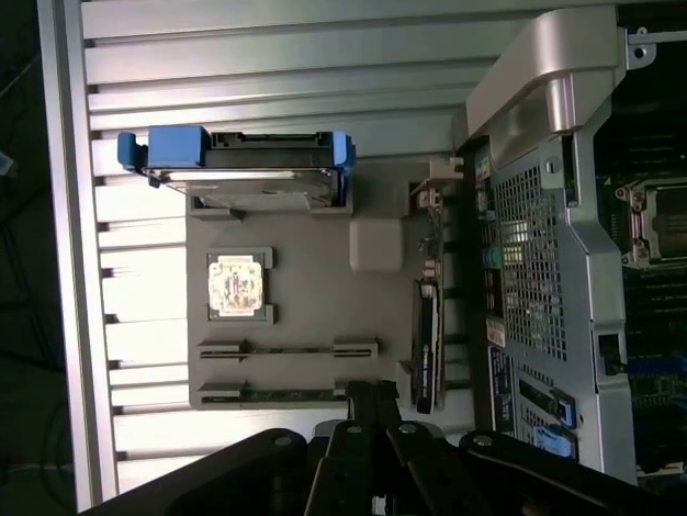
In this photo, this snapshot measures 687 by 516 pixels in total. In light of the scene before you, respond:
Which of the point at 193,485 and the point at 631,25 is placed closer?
the point at 193,485

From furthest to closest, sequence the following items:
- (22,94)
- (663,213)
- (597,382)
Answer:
(22,94)
(663,213)
(597,382)

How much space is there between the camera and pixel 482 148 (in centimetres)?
34.0

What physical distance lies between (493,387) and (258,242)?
0.230 meters

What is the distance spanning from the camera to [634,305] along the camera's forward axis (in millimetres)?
355

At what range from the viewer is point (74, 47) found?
37.3 cm

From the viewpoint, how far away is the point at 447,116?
1.234ft

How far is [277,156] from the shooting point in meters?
0.220

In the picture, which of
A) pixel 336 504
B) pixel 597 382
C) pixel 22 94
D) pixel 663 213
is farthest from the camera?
pixel 22 94

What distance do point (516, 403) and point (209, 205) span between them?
0.282 m

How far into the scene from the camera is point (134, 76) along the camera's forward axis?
1.228 feet

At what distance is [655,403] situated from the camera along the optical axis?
1.168 feet

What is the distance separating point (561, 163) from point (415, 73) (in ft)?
0.650

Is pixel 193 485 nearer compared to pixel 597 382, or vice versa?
pixel 193 485

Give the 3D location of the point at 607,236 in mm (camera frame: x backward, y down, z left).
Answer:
(-213, -11, -132)

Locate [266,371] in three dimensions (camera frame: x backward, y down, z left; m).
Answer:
(-0.364, 0.096, 0.065)

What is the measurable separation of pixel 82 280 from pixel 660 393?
1.649 ft

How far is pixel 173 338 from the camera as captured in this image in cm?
37.0

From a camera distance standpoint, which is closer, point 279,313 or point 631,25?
point 631,25

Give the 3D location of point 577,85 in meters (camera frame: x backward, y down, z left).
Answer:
(-0.210, -0.085, -0.115)

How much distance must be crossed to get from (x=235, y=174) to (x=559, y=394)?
213mm

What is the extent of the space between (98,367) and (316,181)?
276 mm

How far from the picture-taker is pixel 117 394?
0.371 metres
